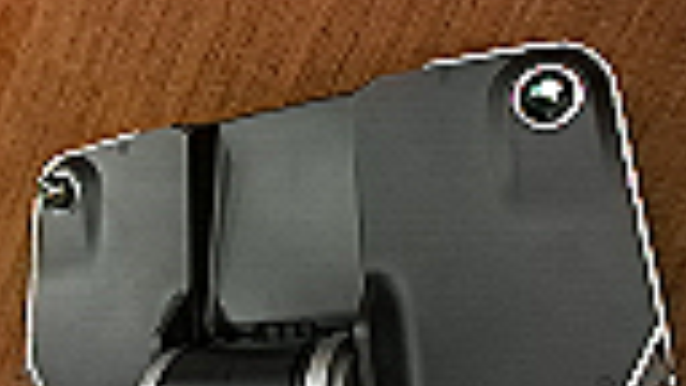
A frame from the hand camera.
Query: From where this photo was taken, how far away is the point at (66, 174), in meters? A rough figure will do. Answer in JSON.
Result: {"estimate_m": 0.57}
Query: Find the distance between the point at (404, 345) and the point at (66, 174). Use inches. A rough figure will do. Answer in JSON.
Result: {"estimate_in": 17}
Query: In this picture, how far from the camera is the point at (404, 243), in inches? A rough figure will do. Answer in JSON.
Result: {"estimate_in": 16}
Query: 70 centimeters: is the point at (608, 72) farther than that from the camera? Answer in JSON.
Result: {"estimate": false}
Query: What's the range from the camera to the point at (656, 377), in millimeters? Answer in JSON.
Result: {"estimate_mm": 342}
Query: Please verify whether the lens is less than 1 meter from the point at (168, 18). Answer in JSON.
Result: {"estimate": true}
